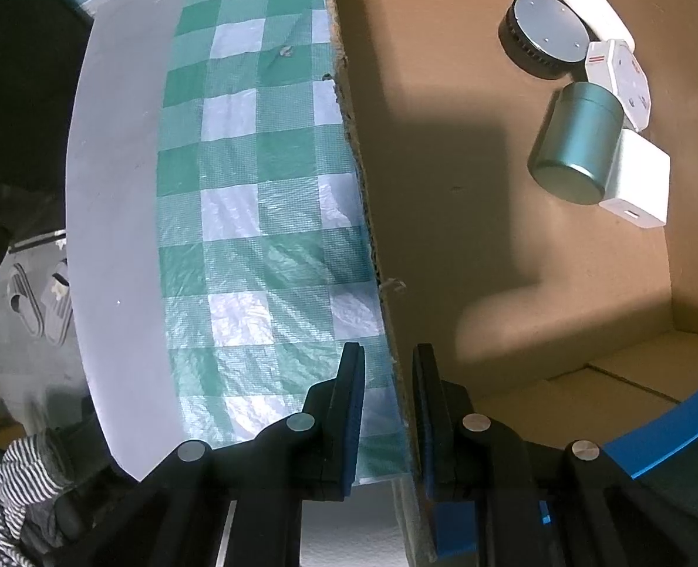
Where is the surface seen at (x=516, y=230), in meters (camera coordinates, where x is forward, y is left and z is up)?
(0.188, -0.095, 0.030)

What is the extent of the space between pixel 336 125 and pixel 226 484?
0.591 ft

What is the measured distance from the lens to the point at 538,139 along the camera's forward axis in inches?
7.28

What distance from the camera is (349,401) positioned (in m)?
0.091

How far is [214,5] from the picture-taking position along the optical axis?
0.187m

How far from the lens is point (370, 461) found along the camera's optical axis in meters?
0.195

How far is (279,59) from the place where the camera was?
0.188m

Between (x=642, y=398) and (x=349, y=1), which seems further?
(x=349, y=1)

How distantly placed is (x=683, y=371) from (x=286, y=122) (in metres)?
0.270

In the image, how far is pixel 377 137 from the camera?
18.7 centimetres

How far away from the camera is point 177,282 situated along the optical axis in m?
0.193

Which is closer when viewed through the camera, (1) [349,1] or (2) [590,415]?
(2) [590,415]

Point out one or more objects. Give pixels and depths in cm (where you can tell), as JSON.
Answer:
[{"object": "white hexagonal carton", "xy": [619, 78], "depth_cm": 14.2}, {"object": "black round disc", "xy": [549, 31], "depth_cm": 15.3}, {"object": "white charger cube", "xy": [637, 184], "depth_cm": 15.9}, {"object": "open cardboard box", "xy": [352, 128]}, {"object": "green tin", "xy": [577, 149], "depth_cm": 14.8}]

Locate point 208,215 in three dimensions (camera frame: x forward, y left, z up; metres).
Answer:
(0.192, 0.080, 0.037)

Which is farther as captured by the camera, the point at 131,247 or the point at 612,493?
the point at 131,247

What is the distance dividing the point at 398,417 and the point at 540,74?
9.05 inches

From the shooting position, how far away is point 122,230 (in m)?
0.193

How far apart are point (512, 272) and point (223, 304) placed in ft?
0.534
